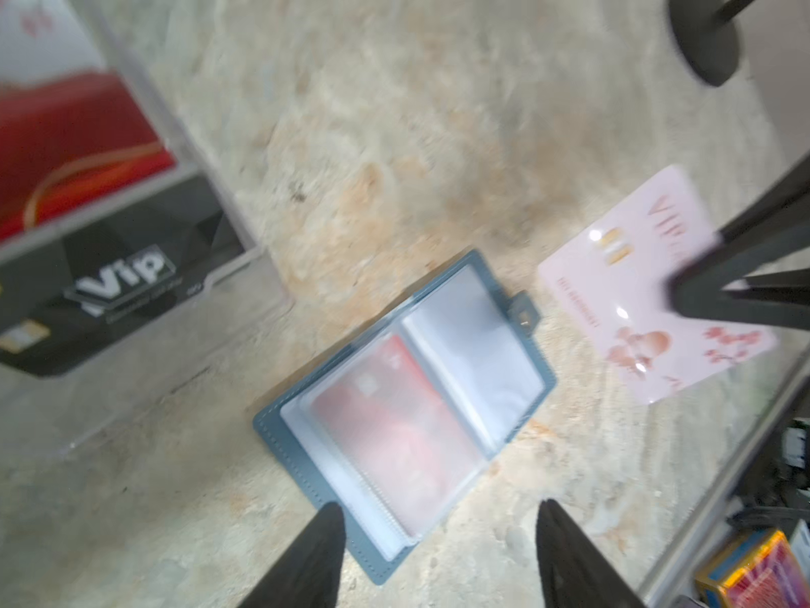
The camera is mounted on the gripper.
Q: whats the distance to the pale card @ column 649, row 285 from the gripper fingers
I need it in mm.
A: roughly 108 millimeters
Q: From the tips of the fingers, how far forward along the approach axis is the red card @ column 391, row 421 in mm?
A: Close to 77 millimeters.
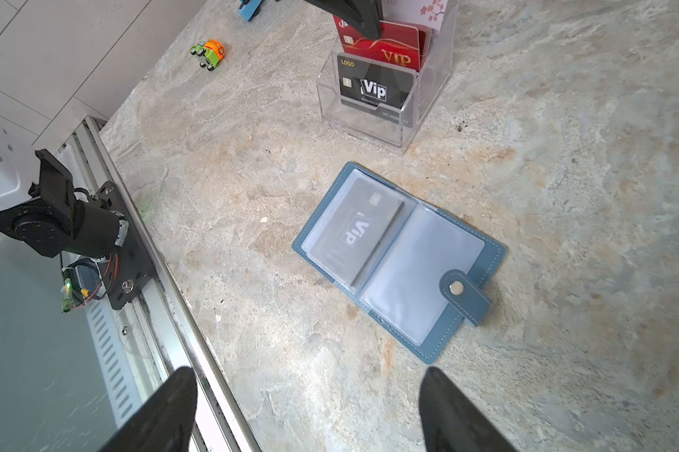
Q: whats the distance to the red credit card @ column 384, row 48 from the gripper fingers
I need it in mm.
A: roughly 293 millimeters
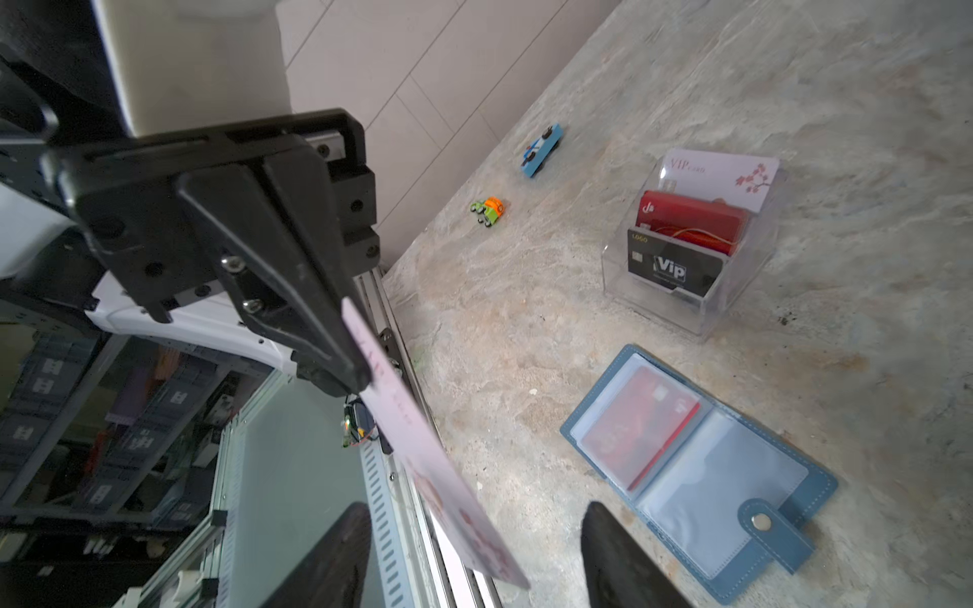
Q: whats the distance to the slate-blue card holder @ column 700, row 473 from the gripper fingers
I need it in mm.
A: roughly 239 millimeters
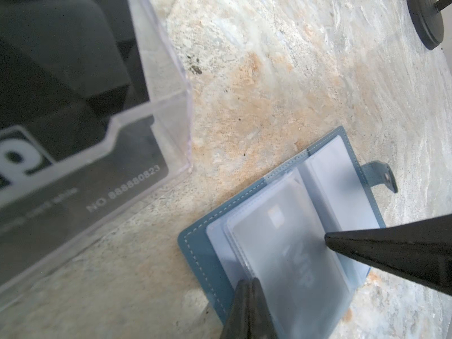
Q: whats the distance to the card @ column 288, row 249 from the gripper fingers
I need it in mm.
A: roughly 32 millimeters
